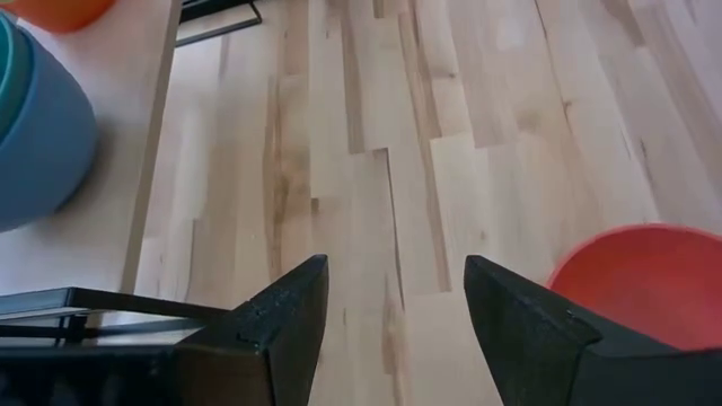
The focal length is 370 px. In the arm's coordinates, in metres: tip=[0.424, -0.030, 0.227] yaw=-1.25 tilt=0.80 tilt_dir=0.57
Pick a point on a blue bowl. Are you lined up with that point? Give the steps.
Blue bowl: at (34, 135)
Going straight down, the gripper lands at: (443, 334)
Error right in the picture ≈ -0.223 m
Error up in the picture ≈ 0.104 m
Picture right, in the arm's axes = (cos(yaw), sin(yaw)) = (cos(-1.25), sin(-1.25)) = (0.315, -0.949)
Picture up, in the arm's axes = (-sin(yaw), cos(yaw)) = (0.949, 0.315)
Move = error right * picture right + error up * picture up = -0.223 * (0.315, -0.949) + 0.104 * (0.949, 0.315) = (0.028, 0.244) m
Target = tip + move = (0.424, -0.030) + (0.028, 0.244) = (0.452, 0.214) m
Length of the move = sqrt(0.028^2 + 0.244^2) = 0.246 m
Lined up (within 0.02 m)? 0.246 >= 0.02, so no
